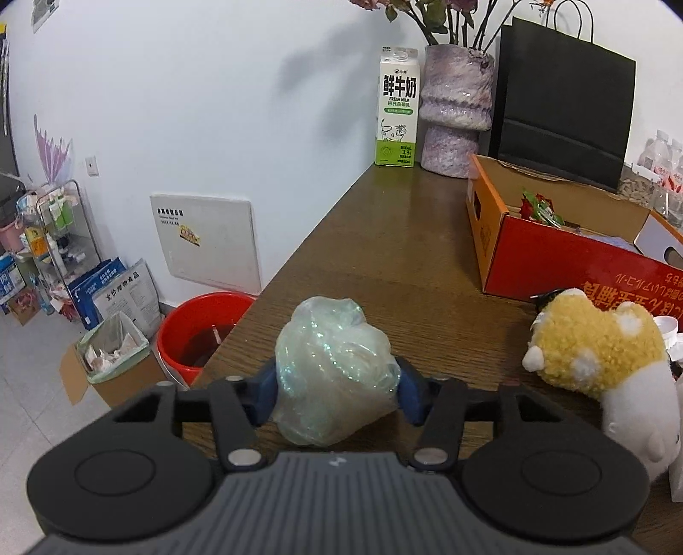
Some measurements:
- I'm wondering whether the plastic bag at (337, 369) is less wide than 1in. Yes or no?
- no
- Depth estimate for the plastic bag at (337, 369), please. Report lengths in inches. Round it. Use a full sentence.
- The camera is separated from the plastic bag at (337, 369) by 5in.
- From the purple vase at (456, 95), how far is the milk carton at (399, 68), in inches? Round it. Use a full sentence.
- Measured in 3D, the distance from the purple vase at (456, 95) to the milk carton at (399, 68) is 5in.
